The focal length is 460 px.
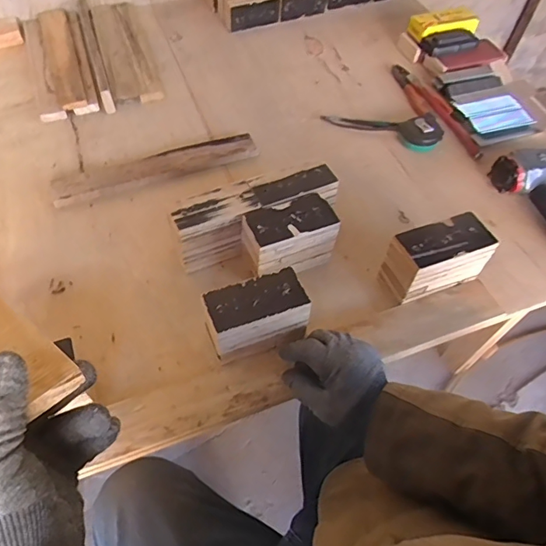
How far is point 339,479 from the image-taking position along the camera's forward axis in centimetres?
58.3

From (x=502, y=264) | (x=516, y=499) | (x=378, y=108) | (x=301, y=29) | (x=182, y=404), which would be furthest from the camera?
(x=301, y=29)

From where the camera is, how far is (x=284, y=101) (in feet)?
2.882

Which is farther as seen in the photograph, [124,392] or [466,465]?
[124,392]

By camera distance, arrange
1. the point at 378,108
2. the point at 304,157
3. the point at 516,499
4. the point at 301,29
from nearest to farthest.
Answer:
the point at 516,499, the point at 304,157, the point at 378,108, the point at 301,29

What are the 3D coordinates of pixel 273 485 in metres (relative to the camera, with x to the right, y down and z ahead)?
(0.000, 0.481, 1.053)

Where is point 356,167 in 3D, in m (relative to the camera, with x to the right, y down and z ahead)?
(0.140, -0.180, 0.802)

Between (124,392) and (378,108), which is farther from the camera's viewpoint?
(378,108)

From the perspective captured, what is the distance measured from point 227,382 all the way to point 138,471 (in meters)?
0.175

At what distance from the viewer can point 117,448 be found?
49.9cm

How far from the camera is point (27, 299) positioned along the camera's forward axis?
0.611m

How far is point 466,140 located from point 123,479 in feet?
2.468

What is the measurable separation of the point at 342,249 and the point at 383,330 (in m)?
0.147

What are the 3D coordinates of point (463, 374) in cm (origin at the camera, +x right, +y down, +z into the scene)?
(49.4, 26.5, 125.8)

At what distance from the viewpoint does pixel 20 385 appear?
265mm

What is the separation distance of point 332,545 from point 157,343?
309 millimetres

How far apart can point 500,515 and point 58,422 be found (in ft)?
1.272

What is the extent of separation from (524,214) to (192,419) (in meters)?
0.592

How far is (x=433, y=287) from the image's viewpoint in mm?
644

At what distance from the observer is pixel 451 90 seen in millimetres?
899

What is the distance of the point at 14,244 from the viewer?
66.8 cm

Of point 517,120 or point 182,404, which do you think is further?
point 517,120

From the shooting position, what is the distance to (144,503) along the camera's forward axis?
560 mm
